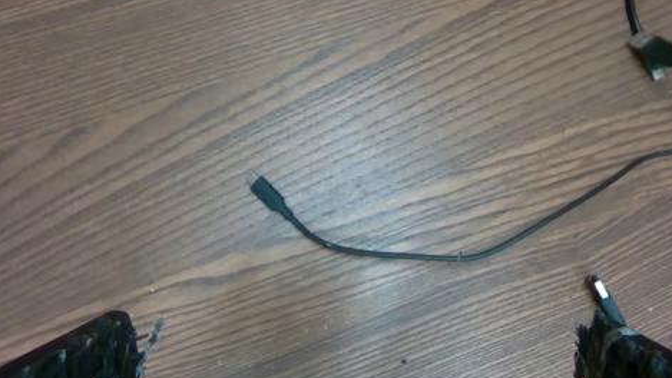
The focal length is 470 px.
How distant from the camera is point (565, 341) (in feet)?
1.034

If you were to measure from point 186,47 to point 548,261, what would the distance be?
302mm

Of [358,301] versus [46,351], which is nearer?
[46,351]

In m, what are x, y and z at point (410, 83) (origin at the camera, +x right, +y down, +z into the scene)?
(0.056, -0.079, 0.342)

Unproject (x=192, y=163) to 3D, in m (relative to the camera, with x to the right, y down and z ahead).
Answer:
(-0.099, -0.018, 0.330)

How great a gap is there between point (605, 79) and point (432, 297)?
0.216 meters

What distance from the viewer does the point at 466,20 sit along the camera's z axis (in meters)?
0.351

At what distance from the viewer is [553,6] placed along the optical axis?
1.163 feet

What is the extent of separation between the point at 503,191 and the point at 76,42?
1.070ft

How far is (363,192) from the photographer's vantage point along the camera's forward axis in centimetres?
32.9

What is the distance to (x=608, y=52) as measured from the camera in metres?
0.349

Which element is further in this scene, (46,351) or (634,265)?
(634,265)

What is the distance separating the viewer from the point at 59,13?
0.346m

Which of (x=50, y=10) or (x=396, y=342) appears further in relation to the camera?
(x=50, y=10)

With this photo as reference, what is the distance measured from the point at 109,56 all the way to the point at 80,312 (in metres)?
0.178

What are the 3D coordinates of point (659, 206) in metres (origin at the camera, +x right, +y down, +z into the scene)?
(0.242, 0.014, 0.331)

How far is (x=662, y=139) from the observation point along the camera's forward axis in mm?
339

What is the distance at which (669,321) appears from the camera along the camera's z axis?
0.318m

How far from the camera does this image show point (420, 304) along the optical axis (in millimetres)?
318

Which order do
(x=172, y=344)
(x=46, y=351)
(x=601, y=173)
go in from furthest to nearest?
(x=601, y=173), (x=172, y=344), (x=46, y=351)

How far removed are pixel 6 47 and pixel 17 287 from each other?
0.168 meters

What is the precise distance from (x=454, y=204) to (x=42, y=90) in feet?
0.989

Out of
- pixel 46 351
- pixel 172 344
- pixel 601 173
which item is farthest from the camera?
pixel 601 173
